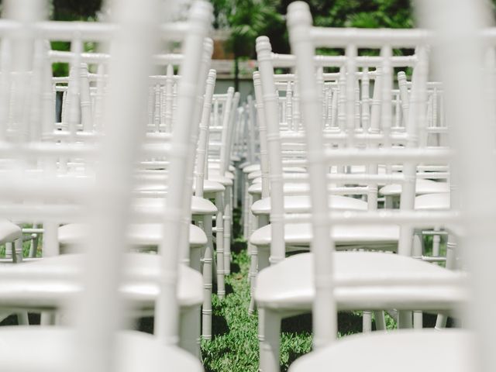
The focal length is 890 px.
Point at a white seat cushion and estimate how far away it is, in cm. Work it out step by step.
Pixel: (368, 287)
Edges: (256, 281), (466, 292)
Size in the image = √((466 − 256)² + (292 − 281)²) = 210 px
True size ≈ 44.0 cm
Depth = focal length × true size / size in the image = 890 × 44.0 / 210 = 186.5 cm
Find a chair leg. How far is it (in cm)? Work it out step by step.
Pixel: (208, 282)
Edges: (206, 338), (208, 215)
Size in the image = √((208 − 206)² + (338 − 215)²) = 123 px
True size ≈ 40.5 cm
Depth = focal length × true size / size in the image = 890 × 40.5 / 123 = 293.0 cm
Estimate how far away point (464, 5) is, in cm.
129.9
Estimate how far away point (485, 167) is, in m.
1.301
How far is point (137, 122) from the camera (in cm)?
129.8
